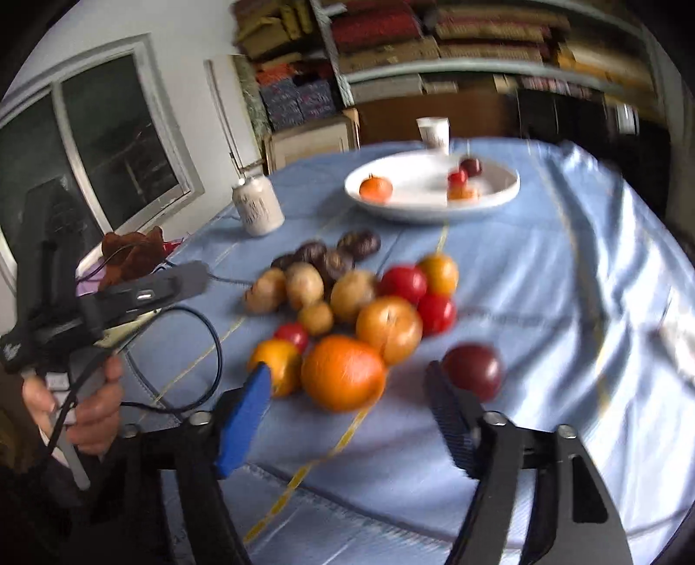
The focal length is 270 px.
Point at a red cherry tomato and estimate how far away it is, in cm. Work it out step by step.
Pixel: (435, 308)
Endpoints: (433, 294), (442, 332)
Apparent size = sqrt((442 - 433)**2 + (332 - 294)**2) = 39 px
Real size ~ 2.7 cm
Distance = focal length * real size / apparent size = 270 * 2.7 / 39 = 18.7 cm
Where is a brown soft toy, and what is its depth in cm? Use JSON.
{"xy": [143, 252], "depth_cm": 62.4}
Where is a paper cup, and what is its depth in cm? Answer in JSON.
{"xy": [433, 128], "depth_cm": 47.3}
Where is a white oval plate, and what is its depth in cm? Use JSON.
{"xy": [418, 175], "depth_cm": 42.6}
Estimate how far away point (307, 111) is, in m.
1.392
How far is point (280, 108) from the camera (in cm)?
142.7
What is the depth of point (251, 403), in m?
0.089
